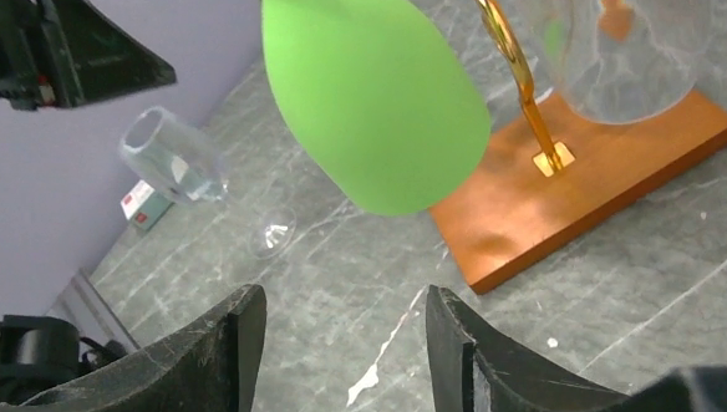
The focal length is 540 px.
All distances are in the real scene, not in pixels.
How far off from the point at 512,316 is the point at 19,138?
0.64 metres

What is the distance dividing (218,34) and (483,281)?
0.61 m

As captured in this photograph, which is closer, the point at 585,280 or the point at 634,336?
the point at 634,336

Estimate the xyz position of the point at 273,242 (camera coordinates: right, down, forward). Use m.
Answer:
(-0.097, 0.039, 0.581)

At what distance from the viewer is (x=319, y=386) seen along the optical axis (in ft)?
1.47

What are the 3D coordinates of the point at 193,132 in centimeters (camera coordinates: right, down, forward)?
(-15.4, -6.6, 49.3)

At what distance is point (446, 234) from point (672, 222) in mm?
161

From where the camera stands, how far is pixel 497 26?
0.31m

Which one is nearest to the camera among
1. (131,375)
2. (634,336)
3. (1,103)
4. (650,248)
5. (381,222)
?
(131,375)

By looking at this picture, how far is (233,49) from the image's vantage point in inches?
33.01

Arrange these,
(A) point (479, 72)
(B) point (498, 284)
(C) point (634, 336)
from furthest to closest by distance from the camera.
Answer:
(A) point (479, 72) > (B) point (498, 284) > (C) point (634, 336)

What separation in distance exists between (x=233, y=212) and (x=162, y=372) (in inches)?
22.94

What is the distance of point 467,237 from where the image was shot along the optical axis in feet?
1.39

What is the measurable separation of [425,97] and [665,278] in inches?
9.12

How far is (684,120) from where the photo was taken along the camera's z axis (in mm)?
379

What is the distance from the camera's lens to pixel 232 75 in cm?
84.8

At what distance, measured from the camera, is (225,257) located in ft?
2.01

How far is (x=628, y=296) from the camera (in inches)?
13.87

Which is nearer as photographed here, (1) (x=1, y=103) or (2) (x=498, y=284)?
(2) (x=498, y=284)

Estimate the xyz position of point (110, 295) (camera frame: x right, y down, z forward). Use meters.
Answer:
(-0.335, 0.119, 0.708)

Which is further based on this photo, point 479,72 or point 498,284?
point 479,72

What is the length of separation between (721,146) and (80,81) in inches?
16.71

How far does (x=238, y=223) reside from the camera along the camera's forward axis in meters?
0.64
